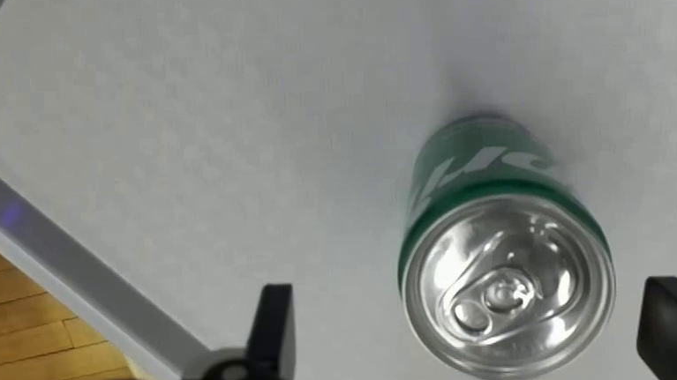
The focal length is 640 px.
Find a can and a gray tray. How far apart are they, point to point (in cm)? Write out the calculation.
Can: at (507, 272), depth ≈ 16.5 cm
Gray tray: at (177, 85), depth ≈ 26.7 cm
Offset across the image ≈ 13.2 cm
Depth offset = 26.7 − 16.5 = 10.2 cm
Total distance = √(offset across the image² + depth offset²) = √(13.2² + 10.2²) = 16.7 cm
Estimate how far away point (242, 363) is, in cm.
11.6
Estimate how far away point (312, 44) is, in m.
0.255
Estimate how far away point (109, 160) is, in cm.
28.2
